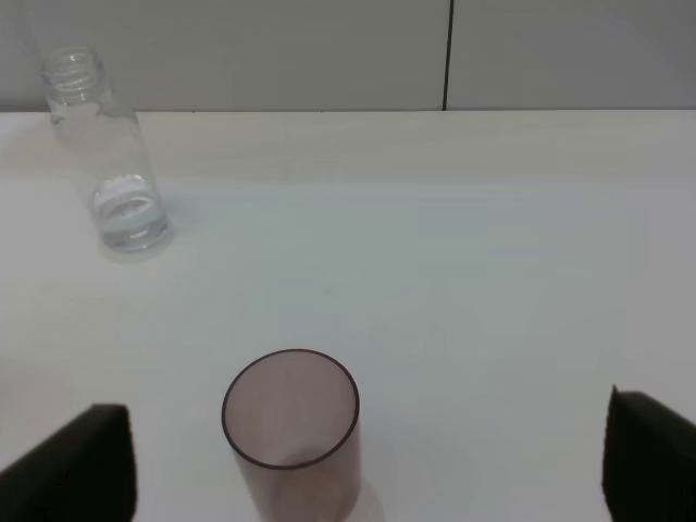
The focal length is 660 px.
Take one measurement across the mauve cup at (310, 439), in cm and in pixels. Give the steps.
Actual size ≈ 6.0 cm
Edges: (235, 454), (359, 430)
Size in pixels = √((359 − 235)² + (454 − 430)²) = 126 px
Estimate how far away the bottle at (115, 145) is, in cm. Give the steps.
Actual size ≈ 5.9 cm
Edges: (68, 163), (143, 135)
Size in pixels = √((143 − 68)² + (163 − 135)²) = 80 px
Distance from the camera = focal length × actual size ÷ size in pixels = 660 × 5.9 ÷ 80 = 48.7 cm
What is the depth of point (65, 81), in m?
0.462
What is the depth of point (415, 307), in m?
0.502
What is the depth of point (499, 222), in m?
0.572
